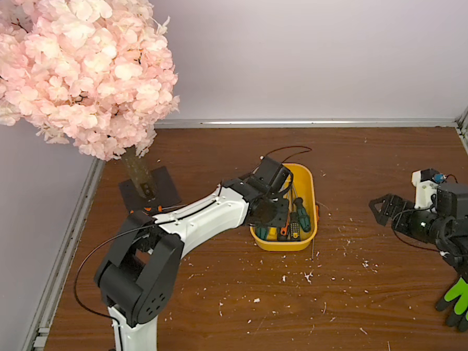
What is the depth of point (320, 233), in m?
0.983
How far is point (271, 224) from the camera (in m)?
0.844
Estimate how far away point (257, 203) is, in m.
0.684
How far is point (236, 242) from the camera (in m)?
0.968
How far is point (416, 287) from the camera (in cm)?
89.1
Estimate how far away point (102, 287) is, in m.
0.517
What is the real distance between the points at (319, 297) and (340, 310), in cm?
5.5
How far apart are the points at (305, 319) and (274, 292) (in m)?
0.093
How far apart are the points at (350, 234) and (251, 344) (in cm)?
36.5
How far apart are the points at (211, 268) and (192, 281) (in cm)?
5.3
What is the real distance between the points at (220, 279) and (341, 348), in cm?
31.0
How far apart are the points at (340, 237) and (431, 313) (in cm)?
26.1
